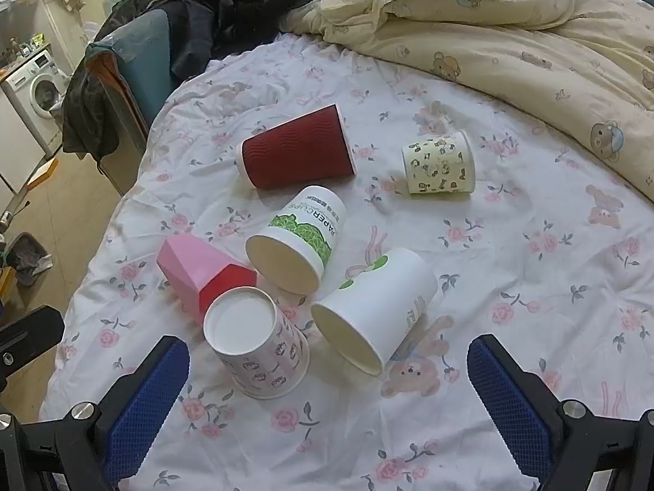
which direction in depth does the white cup at (370, 314) travel to get to the red ribbed cup at (302, 149): farther from the camera or closer to it? Answer: farther
Is the green-print cup at (290, 251) more than 100 mm wide from edge to edge? Return a boolean. Answer: false
To land on the white cup at (370, 314), should the red ribbed cup at (302, 149) move up or down on screen? Answer: down
Compared with the green-print cup at (290, 251), is the red ribbed cup at (302, 149) down or up in the picture? Answer: up
